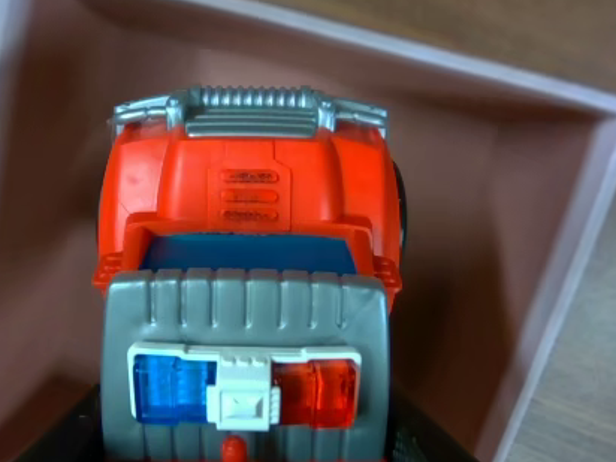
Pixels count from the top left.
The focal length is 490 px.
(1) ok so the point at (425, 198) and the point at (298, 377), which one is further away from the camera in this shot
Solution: The point at (425, 198)
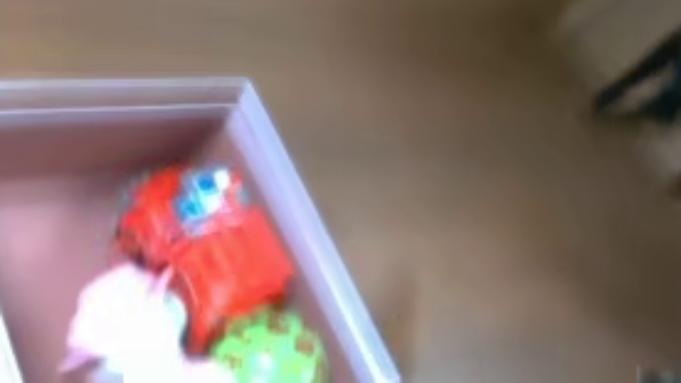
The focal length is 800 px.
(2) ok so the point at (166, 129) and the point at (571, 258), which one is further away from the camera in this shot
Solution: The point at (571, 258)
